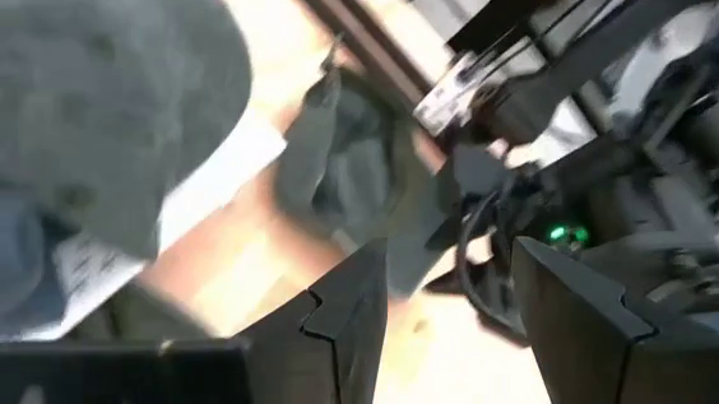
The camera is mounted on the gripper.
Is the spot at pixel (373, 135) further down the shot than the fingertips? no
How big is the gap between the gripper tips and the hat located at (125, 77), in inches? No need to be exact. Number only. 6
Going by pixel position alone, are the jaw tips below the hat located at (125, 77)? yes
